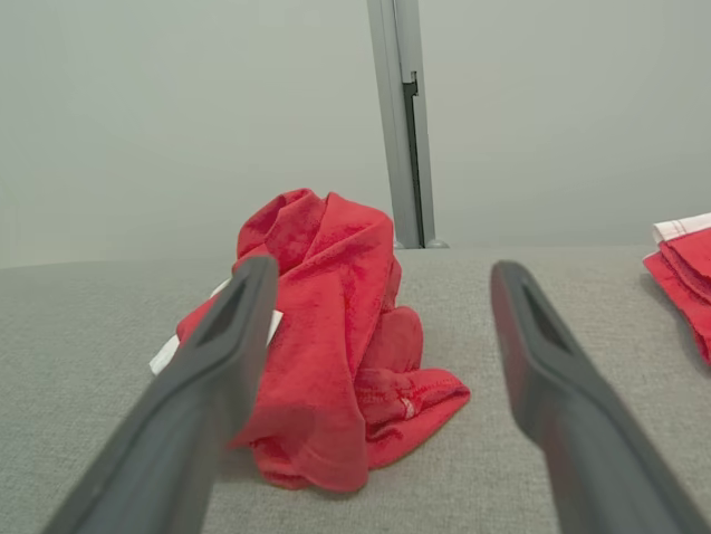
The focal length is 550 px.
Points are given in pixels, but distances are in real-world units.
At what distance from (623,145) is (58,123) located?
0.91 meters

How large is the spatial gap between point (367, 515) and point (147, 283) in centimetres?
38.0

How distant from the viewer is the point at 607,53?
703 mm

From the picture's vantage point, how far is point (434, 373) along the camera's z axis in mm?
321

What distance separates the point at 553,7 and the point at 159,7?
572 mm

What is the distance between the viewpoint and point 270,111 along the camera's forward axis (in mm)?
851

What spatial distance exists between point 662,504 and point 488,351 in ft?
0.99

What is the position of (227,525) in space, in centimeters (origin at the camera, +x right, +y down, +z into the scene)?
(-6.1, 12.4, 27.1)

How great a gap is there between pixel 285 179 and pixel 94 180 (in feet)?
1.17

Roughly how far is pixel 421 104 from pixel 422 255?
1.118 feet

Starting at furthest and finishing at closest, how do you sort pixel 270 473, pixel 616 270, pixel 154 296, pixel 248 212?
1. pixel 248 212
2. pixel 154 296
3. pixel 616 270
4. pixel 270 473

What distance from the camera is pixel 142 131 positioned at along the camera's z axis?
91.6 cm

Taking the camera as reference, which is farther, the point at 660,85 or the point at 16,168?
the point at 16,168

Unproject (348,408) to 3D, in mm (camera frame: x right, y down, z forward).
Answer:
(-3, 64, 254)

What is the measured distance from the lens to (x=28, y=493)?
31.3 cm

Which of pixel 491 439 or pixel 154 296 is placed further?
pixel 154 296

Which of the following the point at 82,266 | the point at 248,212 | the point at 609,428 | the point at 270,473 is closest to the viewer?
the point at 609,428

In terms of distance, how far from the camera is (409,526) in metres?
0.25

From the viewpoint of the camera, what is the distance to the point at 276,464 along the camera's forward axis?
0.28 meters

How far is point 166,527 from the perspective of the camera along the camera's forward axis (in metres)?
0.06

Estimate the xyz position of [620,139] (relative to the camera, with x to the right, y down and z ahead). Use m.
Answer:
(0.375, -0.181, 0.745)

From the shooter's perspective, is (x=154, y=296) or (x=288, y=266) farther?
(x=154, y=296)

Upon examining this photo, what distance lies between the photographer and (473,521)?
0.818ft
